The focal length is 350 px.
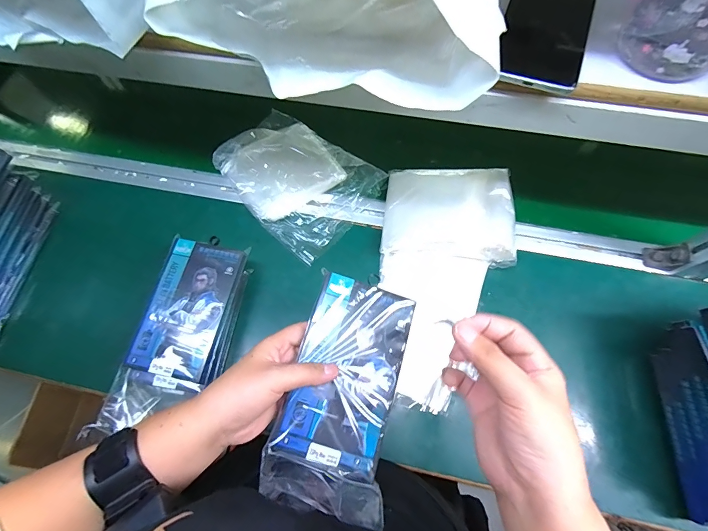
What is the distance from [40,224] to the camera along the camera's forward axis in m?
0.522

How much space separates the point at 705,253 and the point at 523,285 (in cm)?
21.2

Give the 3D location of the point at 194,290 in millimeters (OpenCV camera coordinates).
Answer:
(-198, 30, 436)

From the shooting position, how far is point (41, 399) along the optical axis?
85.8cm

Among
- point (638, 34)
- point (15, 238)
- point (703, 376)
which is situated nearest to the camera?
point (638, 34)

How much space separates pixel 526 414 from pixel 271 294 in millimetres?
358

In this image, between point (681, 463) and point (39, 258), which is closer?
point (681, 463)

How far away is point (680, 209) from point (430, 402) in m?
0.562

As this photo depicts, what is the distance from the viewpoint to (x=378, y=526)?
260mm

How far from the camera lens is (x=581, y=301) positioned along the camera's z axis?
0.471 metres

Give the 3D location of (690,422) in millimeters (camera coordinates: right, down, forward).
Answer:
(352, 164, 369)

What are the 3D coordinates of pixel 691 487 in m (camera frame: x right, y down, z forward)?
(0.352, 0.232, 0.367)

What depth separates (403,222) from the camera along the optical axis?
47.5 centimetres

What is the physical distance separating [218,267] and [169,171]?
245 mm

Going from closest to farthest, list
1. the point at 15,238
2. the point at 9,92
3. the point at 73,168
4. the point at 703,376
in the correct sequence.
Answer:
the point at 703,376 < the point at 15,238 < the point at 73,168 < the point at 9,92

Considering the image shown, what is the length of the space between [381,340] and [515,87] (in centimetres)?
25.4

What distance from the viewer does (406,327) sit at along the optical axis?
35.0 centimetres

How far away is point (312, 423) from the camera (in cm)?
31.2

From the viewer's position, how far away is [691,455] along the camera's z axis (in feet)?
1.211

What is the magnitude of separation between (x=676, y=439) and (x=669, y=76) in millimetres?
373

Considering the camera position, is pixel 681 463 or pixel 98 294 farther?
pixel 98 294

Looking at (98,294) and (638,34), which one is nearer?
(638,34)

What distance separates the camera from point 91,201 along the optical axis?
0.571 meters
